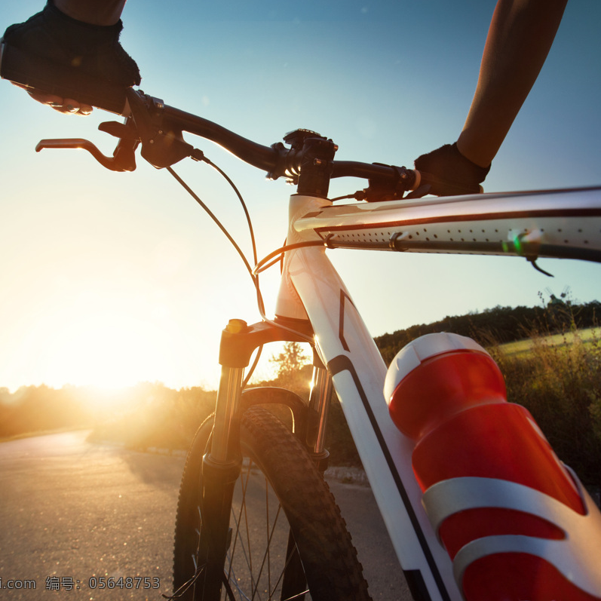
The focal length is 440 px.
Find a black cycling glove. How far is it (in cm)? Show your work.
Position in the image: (450, 171)
Edge pixels: (414, 160), (482, 182)
Apparent size = √((482 - 414)² + (182 - 160)²) = 71 px
Real size ≈ 7.5 cm
Distance from the camera = focal length × real size / apparent size = 440 × 7.5 / 71 = 46.5 cm
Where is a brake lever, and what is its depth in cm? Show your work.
Position in the image: (102, 160)
Edge pixels: (37, 143), (136, 147)
Apparent size = √((136 - 37)² + (147 - 143)²) = 99 px
Real size ≈ 10.7 cm
Distance from the camera = focal length × real size / apparent size = 440 × 10.7 / 99 = 47.6 cm
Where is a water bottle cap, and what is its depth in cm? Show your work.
Position in the image: (423, 354)
Edge pixels: (386, 375), (469, 337)
Apparent size = √((469 - 386)² + (375 - 337)²) = 91 px
Real size ≈ 5.8 cm
Distance from the camera = focal length × real size / apparent size = 440 × 5.8 / 91 = 28.0 cm
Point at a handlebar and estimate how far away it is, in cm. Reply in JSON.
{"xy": [174, 121], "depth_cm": 45.8}
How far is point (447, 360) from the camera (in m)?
0.27
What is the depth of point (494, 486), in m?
0.23
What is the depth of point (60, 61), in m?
0.38
